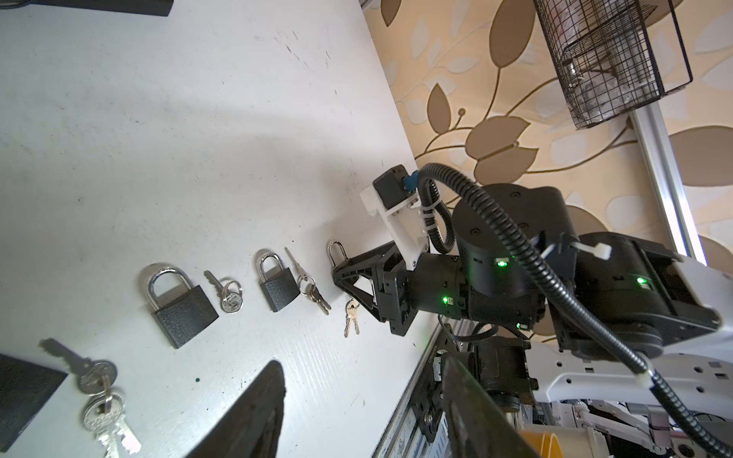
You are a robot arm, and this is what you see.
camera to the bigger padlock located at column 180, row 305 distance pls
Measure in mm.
~179 mm
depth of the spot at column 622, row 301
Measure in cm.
~17.6 cm
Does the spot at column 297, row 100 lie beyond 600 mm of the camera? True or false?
false
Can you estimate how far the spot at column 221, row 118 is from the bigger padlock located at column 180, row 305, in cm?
~17.1 cm
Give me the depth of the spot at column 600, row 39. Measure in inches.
~17.7 in
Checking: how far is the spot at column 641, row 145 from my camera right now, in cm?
~46.9 cm
